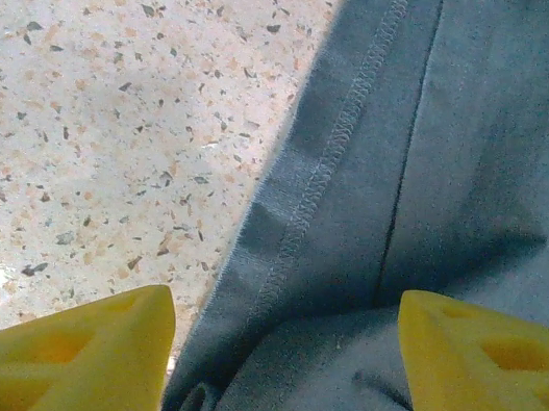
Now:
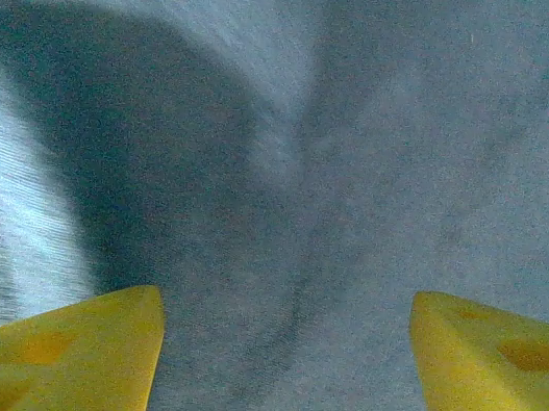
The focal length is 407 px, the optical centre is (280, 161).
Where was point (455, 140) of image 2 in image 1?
out of view
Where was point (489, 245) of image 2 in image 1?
out of view
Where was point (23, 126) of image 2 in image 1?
out of view
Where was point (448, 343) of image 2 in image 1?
on the gripper
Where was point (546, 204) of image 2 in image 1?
out of view
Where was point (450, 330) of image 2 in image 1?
on the gripper
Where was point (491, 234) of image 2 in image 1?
out of view
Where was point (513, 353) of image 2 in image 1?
on the gripper
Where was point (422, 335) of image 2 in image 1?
on the gripper
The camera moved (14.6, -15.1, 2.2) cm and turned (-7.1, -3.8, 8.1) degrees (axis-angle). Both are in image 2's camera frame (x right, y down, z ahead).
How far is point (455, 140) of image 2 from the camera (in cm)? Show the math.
In image 1: out of view, so can't triangulate
Depth by eye ≈ 13.5 cm
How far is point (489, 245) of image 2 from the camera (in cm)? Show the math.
In image 1: out of view, so can't triangulate
Depth by eye ≈ 14.7 cm
